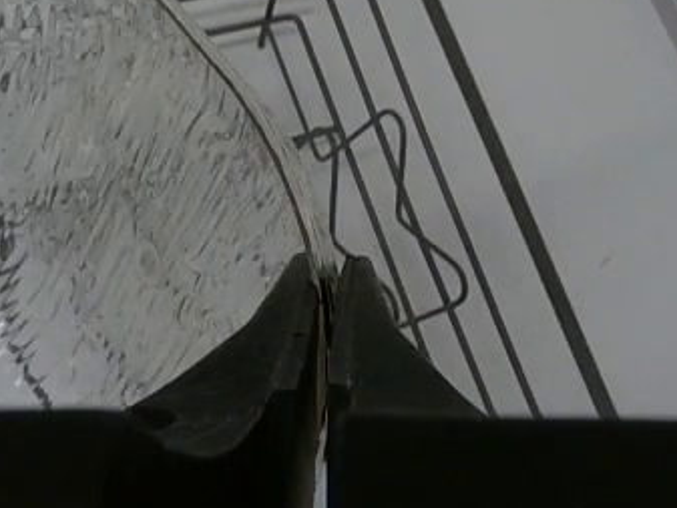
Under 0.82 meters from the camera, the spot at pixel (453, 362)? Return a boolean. true
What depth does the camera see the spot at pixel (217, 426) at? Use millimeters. Maybe 75 millimeters.
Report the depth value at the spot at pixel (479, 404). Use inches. Maybe 14.9 inches.
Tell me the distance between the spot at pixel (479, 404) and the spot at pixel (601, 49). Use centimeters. ~22.0 centimeters
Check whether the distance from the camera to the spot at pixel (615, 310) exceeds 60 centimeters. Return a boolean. false
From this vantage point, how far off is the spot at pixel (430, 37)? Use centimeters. Roughly 41.7 centimeters from the viewpoint.
